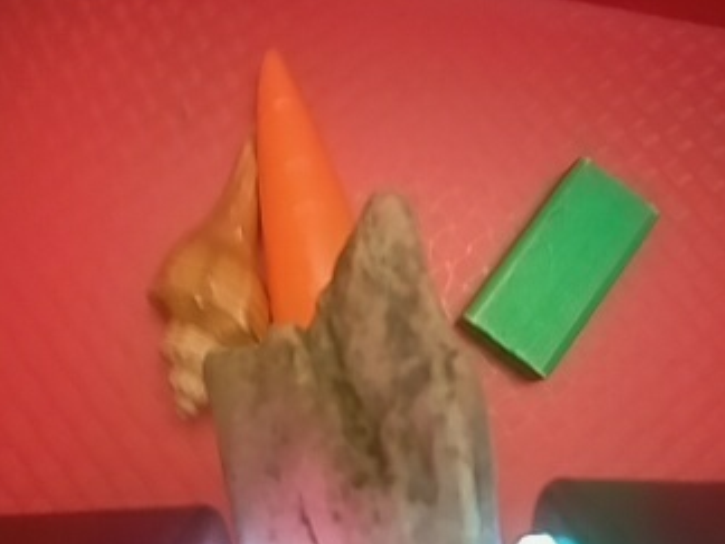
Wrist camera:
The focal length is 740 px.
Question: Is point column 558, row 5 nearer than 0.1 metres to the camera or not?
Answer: No

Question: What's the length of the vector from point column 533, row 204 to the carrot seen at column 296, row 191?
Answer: approx 77 millimetres

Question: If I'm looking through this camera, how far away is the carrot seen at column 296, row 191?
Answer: I'd say 212 millimetres.

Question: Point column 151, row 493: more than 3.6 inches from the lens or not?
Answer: Yes

